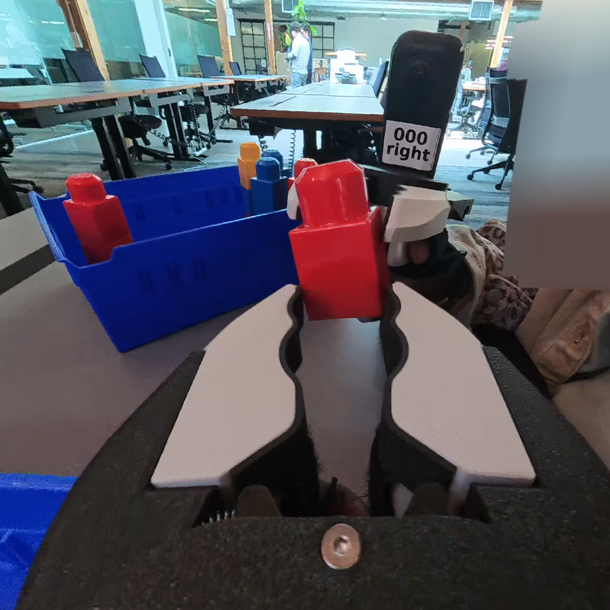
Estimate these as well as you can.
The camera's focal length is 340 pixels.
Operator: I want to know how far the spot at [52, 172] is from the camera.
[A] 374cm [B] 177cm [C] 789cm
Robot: A
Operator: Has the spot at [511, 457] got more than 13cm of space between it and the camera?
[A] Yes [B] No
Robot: B
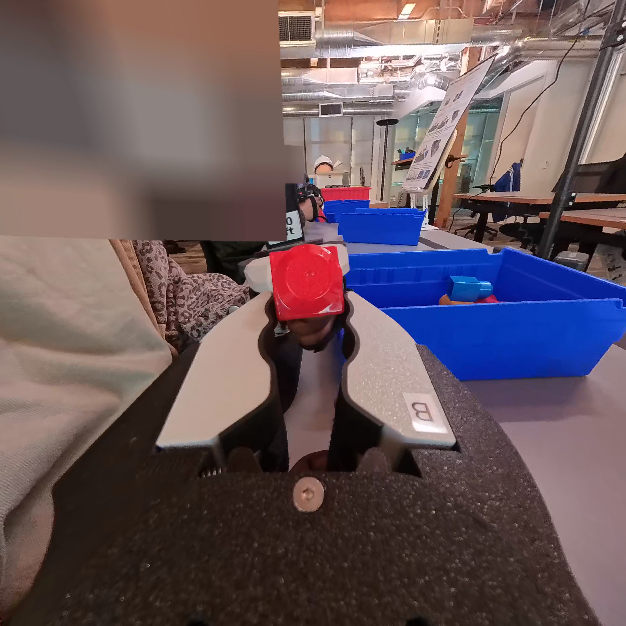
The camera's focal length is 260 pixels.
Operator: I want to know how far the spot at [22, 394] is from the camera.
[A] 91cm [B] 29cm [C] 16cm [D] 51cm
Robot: C
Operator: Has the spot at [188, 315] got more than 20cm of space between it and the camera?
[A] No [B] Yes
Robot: B
